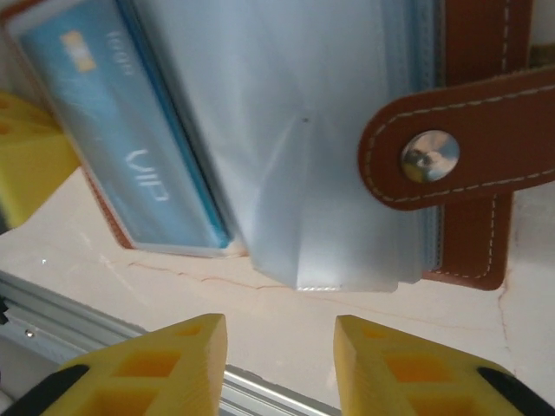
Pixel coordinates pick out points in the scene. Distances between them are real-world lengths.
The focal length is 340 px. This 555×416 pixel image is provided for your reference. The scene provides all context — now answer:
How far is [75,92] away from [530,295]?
0.161 meters

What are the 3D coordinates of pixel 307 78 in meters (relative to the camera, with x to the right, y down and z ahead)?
(0.008, -0.031, 0.081)

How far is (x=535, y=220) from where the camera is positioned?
9.1 cm

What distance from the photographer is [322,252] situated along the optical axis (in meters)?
0.106

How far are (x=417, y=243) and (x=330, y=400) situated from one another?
0.426 feet

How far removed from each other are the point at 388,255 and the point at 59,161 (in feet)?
0.413

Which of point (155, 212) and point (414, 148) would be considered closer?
point (414, 148)

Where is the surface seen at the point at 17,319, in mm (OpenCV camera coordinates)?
(-242, 105, 317)

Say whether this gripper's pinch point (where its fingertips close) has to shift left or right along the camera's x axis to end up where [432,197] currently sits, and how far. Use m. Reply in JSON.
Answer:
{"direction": "right", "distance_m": 0.030}

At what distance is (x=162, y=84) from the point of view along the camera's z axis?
0.100m

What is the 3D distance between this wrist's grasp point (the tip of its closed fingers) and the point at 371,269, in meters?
0.032

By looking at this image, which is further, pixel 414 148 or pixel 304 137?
pixel 304 137

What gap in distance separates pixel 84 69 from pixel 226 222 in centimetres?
6.8

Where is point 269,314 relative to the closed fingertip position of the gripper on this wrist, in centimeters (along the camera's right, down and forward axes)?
(-0.4, 1.7, 6.7)

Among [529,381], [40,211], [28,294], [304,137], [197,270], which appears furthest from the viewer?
[28,294]

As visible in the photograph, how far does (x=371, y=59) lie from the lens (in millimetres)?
75

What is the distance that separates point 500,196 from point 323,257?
5.1 cm

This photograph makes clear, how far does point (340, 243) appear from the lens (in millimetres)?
101

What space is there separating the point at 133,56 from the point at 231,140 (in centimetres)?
3.8

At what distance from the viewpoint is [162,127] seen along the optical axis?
0.109m

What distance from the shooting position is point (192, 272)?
0.167 metres

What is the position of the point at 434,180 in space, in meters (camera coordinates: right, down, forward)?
(0.031, -0.005, 0.067)

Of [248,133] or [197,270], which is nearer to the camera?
[248,133]

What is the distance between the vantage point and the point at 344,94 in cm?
8.0

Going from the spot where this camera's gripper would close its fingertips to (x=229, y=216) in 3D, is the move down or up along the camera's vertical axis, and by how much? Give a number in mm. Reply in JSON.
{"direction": "up", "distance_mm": 31}

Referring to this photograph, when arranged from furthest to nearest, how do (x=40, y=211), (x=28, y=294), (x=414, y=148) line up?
(x=28, y=294) > (x=40, y=211) > (x=414, y=148)

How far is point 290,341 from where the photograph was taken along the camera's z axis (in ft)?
0.548
